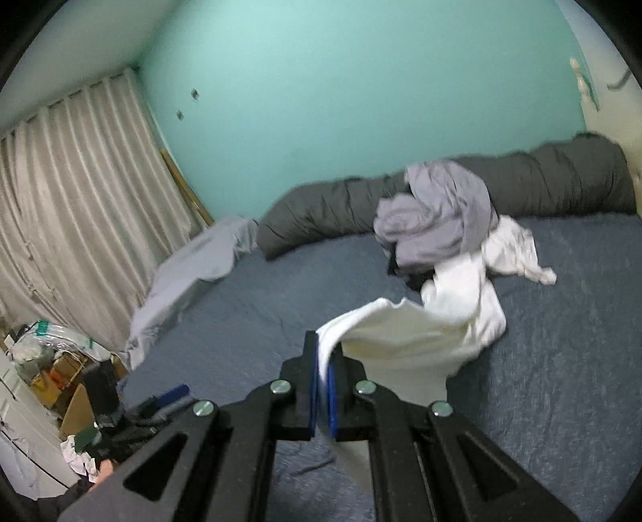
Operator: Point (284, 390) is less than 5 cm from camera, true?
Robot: Nope
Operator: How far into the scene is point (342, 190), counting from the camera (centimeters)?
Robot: About 107 cm
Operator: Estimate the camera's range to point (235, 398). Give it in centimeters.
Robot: About 58 cm
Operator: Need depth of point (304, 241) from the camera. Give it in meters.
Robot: About 1.13 m
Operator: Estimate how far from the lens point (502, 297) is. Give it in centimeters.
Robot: About 48 cm
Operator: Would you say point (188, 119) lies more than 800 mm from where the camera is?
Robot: Yep
